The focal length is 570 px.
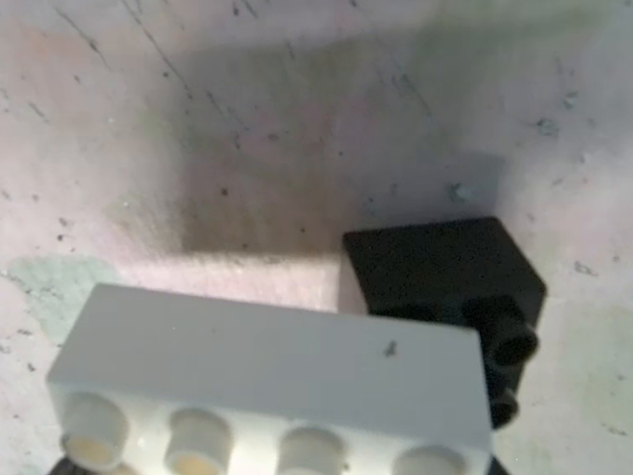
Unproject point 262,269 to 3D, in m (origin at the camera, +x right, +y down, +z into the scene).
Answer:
(-0.013, 0.006, 0.130)

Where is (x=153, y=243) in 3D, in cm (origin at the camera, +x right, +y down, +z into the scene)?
(-3.7, 0.1, 12.7)

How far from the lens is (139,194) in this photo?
120 mm

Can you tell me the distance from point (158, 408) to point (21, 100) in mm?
66

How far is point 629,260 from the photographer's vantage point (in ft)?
0.411

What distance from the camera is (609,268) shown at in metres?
0.126

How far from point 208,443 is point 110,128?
0.062 metres

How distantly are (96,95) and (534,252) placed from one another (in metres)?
0.094

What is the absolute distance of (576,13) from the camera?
3.83 inches

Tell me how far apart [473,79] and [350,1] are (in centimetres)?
2.6

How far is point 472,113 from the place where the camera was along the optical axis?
108 millimetres

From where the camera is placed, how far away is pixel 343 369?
0.085m

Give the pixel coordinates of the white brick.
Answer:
[266, 369]

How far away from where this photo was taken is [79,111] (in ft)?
0.359

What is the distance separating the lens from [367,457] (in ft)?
0.270
